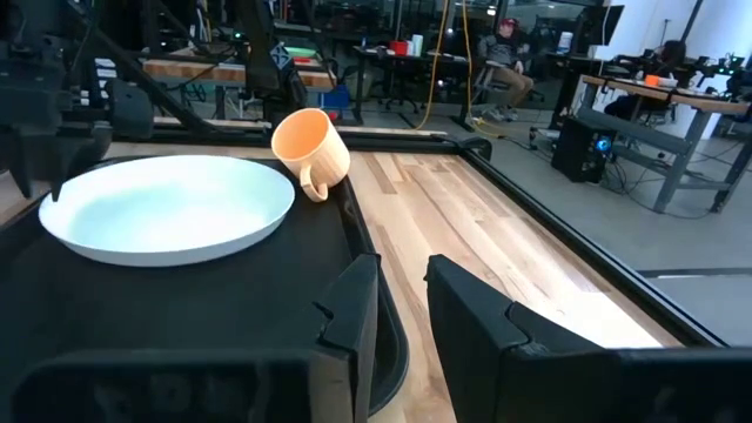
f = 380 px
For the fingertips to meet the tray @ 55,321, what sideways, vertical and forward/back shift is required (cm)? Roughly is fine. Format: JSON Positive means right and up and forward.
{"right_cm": -25, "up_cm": -12, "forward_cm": 14}
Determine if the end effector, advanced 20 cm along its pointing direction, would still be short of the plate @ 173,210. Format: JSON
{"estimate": true}
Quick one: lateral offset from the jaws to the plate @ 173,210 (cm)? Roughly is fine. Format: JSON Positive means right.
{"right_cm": -25}
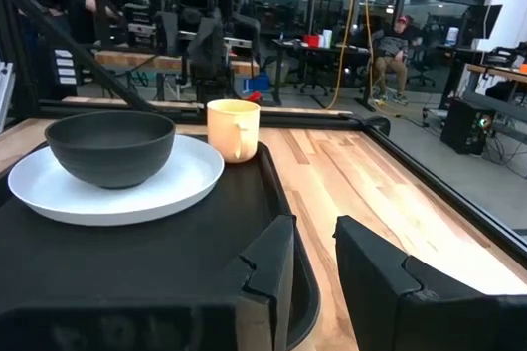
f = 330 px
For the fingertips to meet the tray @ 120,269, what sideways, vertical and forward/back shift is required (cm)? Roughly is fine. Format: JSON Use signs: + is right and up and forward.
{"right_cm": -17, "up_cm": -13, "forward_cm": 16}
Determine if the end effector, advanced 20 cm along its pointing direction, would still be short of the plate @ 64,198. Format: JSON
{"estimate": true}
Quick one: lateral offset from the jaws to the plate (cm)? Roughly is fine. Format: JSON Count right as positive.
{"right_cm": -28}
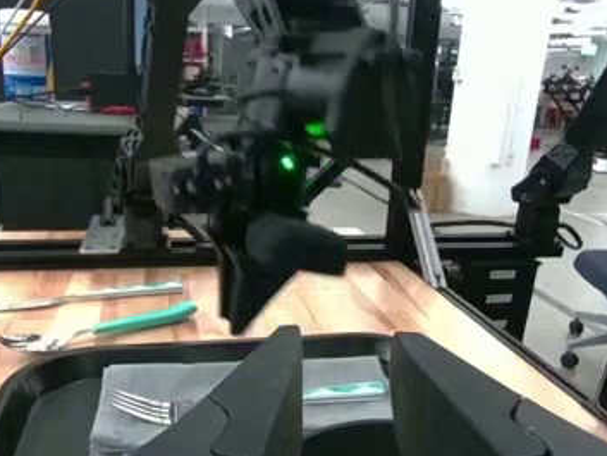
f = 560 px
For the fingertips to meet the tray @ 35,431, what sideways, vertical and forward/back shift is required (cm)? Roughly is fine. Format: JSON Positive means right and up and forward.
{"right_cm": -20, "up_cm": -20, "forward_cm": 24}
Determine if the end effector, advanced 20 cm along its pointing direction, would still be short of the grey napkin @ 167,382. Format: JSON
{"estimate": true}
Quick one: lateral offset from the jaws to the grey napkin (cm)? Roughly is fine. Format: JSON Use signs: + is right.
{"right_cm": -11}
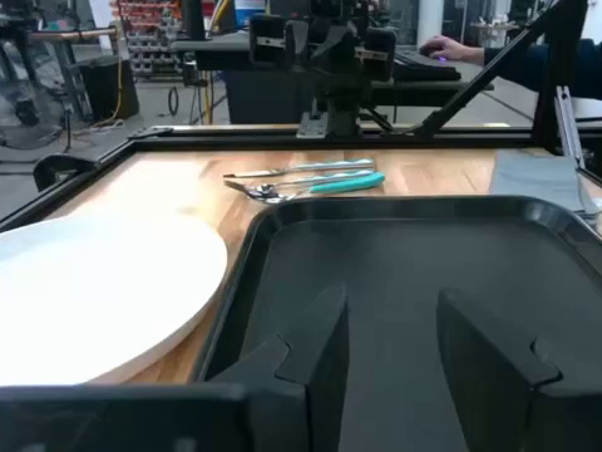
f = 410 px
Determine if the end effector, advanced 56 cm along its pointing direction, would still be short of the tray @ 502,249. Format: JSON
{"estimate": false}
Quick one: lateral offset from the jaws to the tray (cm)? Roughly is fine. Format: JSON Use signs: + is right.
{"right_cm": 13}
